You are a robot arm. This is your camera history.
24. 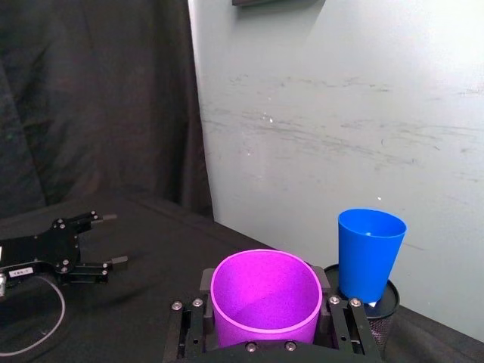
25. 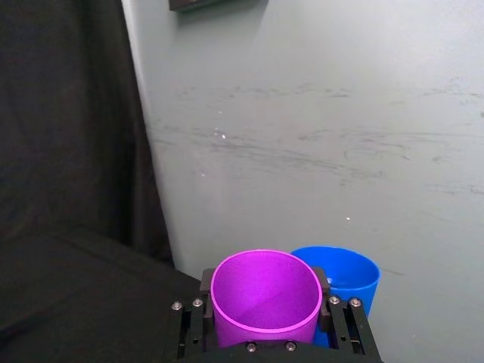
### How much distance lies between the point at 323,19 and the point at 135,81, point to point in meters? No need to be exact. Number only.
0.55

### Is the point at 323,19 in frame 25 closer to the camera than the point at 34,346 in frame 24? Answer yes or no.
no

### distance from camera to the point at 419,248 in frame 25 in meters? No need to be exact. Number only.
0.52

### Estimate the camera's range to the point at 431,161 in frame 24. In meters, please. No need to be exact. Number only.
0.59

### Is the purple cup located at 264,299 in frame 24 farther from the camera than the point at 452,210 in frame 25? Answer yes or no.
no

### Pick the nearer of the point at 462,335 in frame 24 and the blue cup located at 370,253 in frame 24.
blue cup located at 370,253 in frame 24

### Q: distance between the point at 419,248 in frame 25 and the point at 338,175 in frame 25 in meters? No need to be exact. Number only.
0.19

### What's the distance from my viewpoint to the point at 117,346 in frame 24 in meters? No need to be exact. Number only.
0.36

